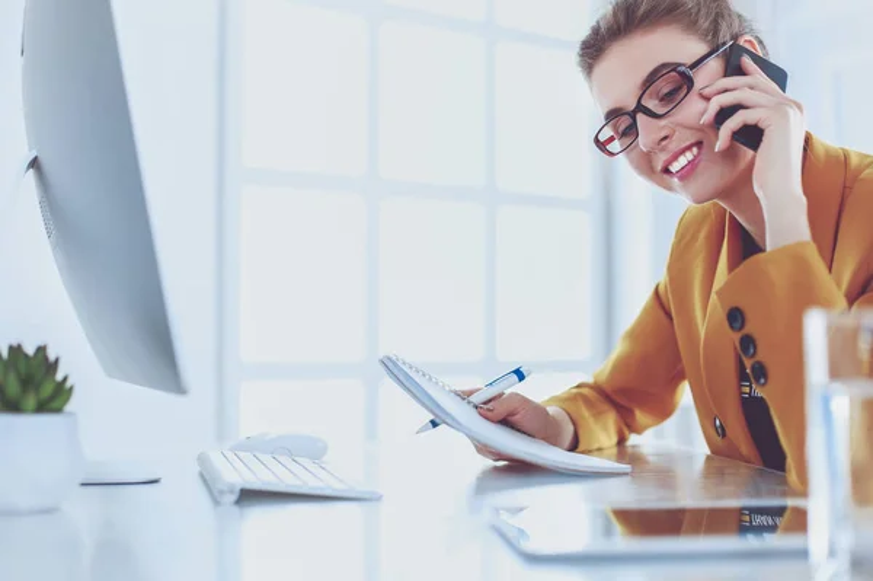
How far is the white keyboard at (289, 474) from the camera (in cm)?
83.0
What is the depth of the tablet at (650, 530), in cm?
61.0
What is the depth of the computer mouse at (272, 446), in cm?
104.2
